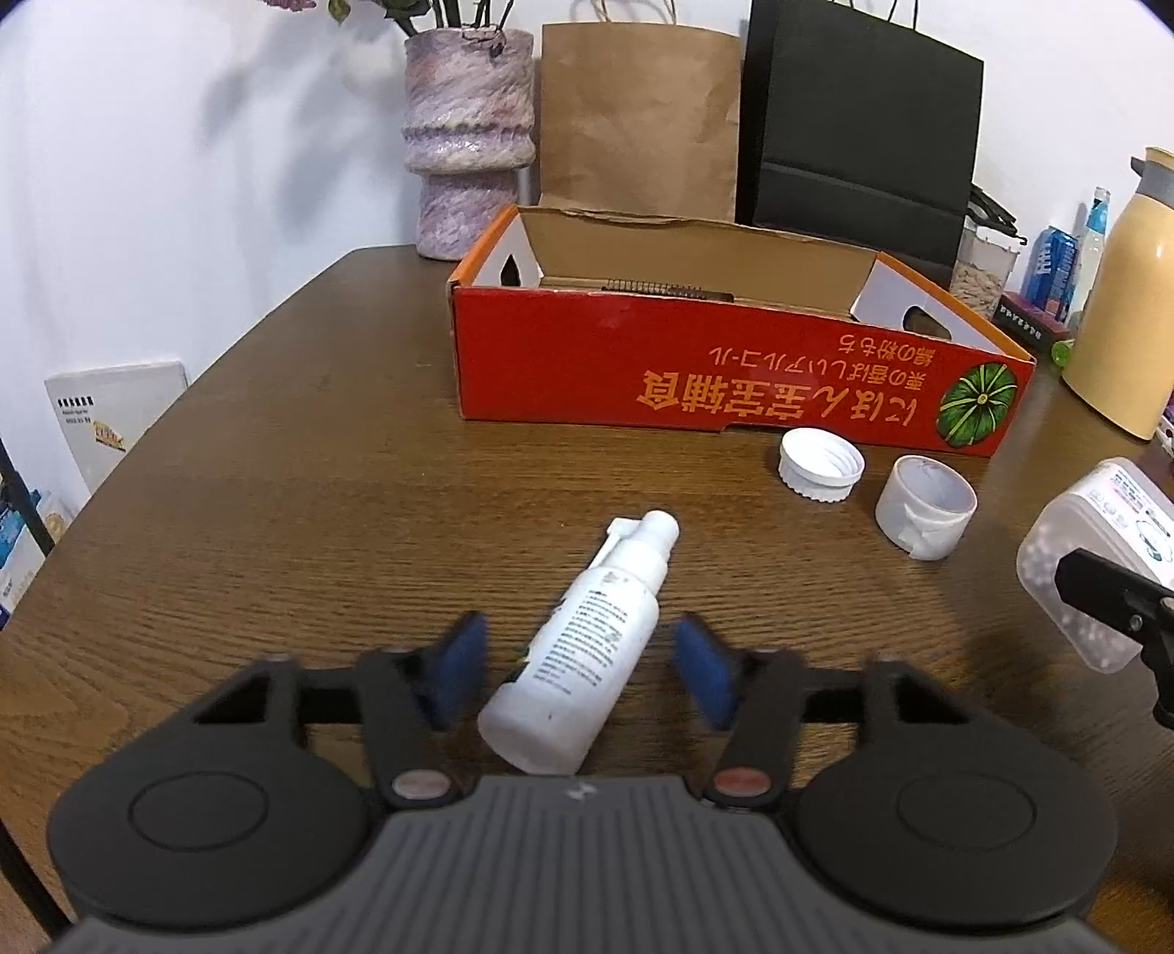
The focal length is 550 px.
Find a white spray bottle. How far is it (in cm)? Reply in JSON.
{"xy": [544, 717], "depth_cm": 12.0}
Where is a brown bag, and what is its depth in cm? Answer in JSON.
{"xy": [637, 117], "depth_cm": 44.9}
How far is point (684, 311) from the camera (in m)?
0.226
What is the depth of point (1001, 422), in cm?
26.0
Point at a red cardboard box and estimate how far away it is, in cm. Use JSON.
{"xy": [813, 343], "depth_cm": 23.4}
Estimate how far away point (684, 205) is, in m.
0.493
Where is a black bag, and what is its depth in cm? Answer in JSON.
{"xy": [858, 140], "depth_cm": 40.9}
